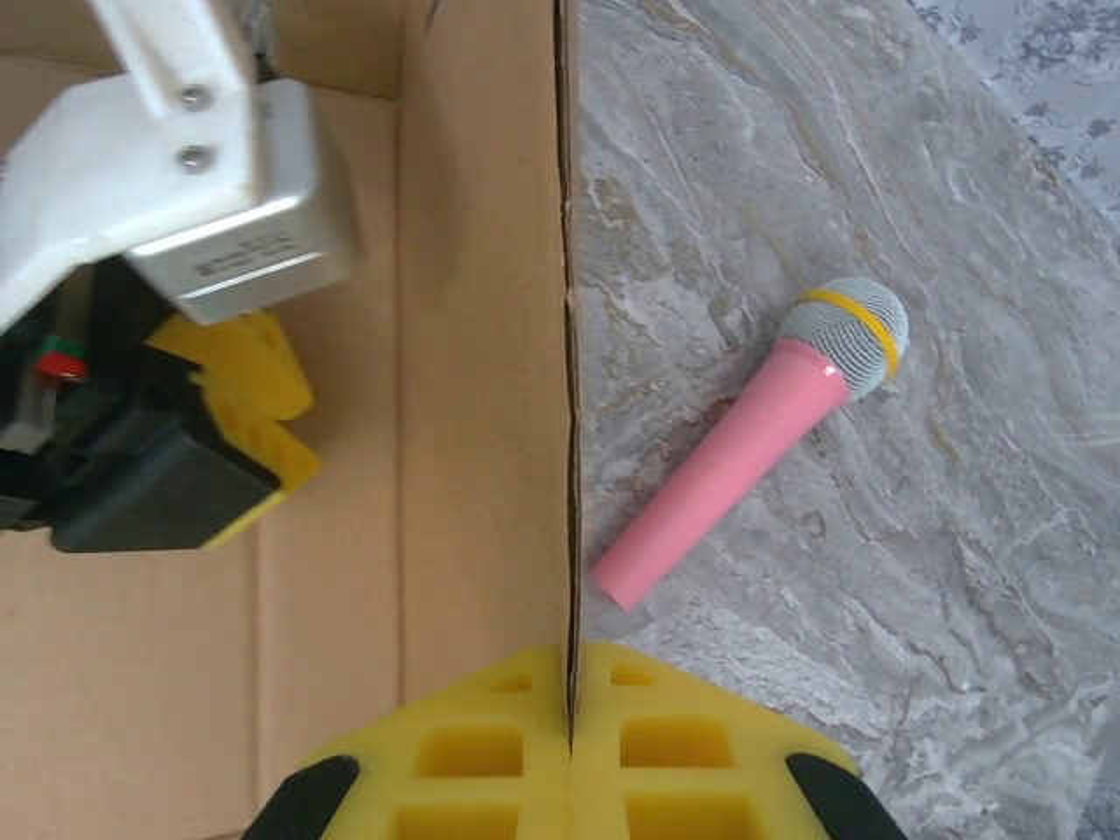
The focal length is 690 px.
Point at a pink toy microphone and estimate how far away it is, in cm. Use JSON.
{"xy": [842, 336], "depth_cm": 27.9}
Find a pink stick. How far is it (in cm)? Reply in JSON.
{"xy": [798, 385], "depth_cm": 28.2}
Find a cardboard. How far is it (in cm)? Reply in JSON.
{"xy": [172, 681], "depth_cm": 24.0}
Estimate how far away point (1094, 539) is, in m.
0.384
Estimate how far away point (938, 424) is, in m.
0.352
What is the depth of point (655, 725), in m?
0.071
